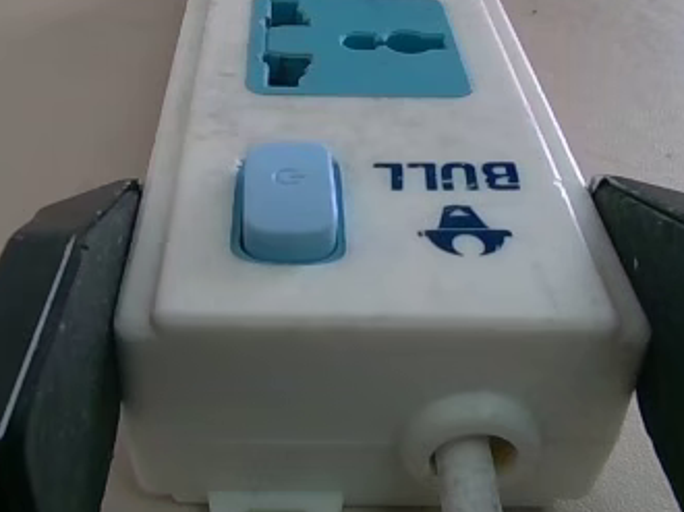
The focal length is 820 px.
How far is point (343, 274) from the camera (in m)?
0.086
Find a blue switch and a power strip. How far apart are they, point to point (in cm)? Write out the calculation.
Blue switch: pixel (291, 200), depth ~ 9.1 cm
Power strip: pixel (374, 272), depth ~ 8.7 cm
Difference in the image plane ~ 1.1 cm
Depth difference = 9.1 - 8.7 = 0.4 cm
Distance = sqrt(difference in the image plane**2 + depth difference**2) = sqrt(1.1**2 + 0.4**2) = 1.2 cm
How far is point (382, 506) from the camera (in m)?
0.104
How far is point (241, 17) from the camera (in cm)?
14.0
